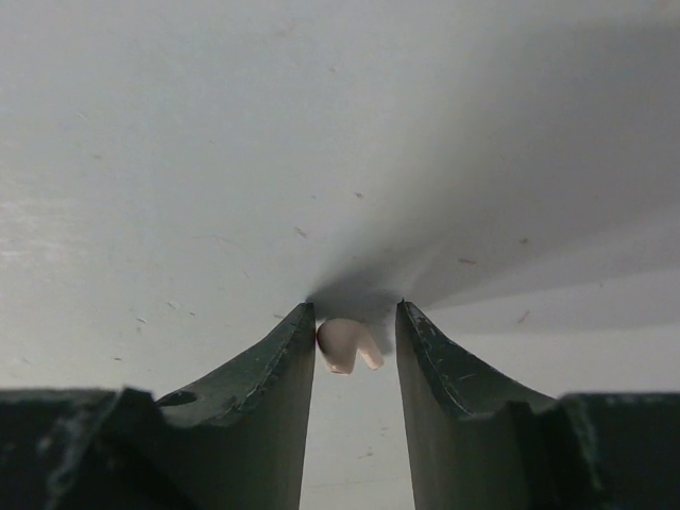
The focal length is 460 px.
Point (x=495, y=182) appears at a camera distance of 120 mm.
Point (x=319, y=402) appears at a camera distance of 187 mm.
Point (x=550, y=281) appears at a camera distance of 146 mm.
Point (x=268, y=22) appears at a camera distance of 93 mm.
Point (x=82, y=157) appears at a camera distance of 111 mm.
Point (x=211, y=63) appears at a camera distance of 97 mm.
